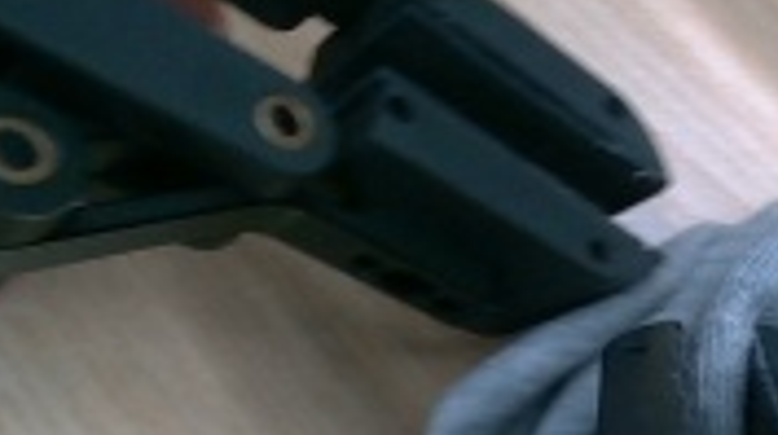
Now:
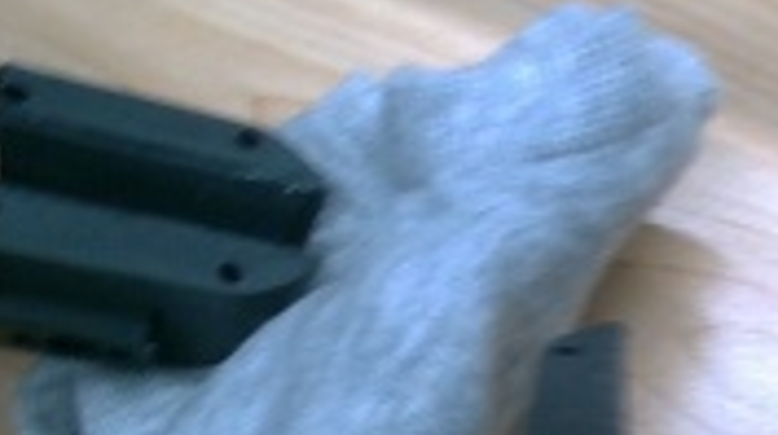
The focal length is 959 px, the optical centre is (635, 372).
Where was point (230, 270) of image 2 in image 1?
moved
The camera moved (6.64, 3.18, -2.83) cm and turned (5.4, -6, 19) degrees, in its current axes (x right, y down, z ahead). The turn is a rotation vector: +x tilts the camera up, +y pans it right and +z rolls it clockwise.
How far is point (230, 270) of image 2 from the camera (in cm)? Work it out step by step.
In image 1: it moved, so can't triangulate
Depth by eye ~ 12.1 cm
